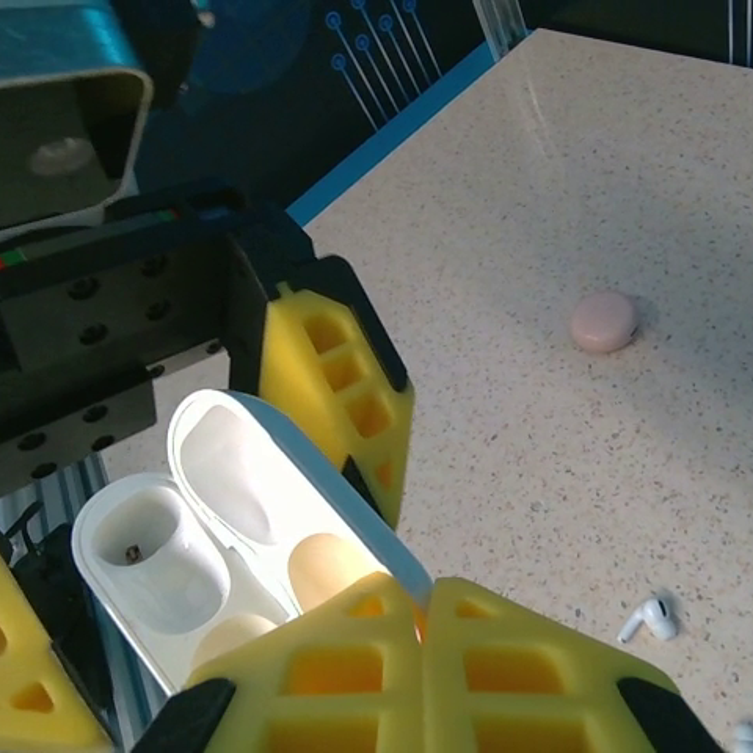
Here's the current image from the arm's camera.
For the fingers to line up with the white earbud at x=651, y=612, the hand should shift 0.125m to the right.
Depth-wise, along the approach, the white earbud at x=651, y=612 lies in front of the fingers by 0.172m.
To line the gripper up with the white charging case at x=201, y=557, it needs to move 0.046m to the left.
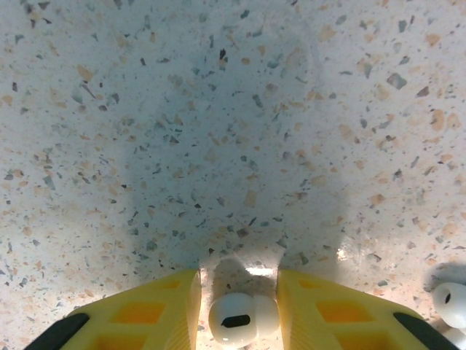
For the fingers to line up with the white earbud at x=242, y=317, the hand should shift 0.001m to the right.
